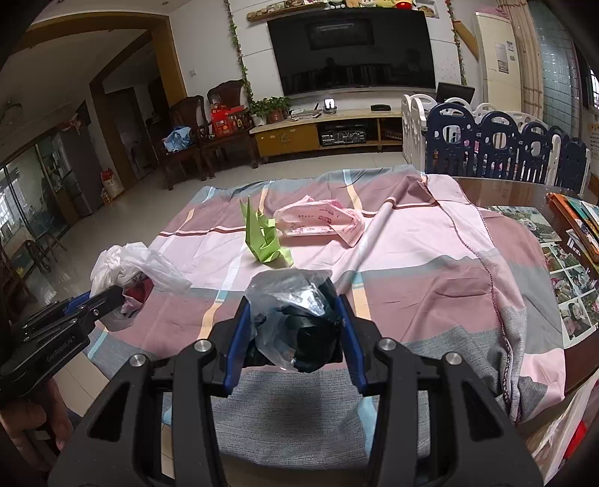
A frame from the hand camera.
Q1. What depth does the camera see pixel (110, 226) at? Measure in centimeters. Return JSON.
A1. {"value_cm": 217.6}

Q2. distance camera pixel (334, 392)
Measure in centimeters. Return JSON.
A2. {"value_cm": 17.9}

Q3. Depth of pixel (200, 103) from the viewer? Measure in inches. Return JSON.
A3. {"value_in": 90.8}

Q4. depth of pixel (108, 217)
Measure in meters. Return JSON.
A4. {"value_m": 2.470}

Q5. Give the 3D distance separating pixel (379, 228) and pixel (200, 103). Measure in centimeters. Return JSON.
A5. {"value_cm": 293.3}

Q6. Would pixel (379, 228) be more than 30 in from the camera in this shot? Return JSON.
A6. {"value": false}

